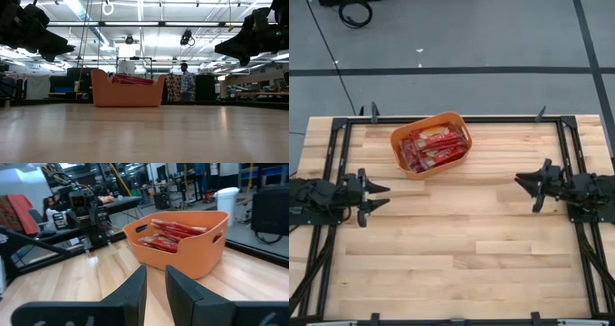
Question: What direction, left or right, puts the gripper in line with the basket at (198, 257)?
1. left
2. right
Answer: 2.

Question: If the end effector travels 20 inches straight along where it's pointed, does it stop short of the basket at (198, 257)?
1. Yes
2. No
Answer: 2.

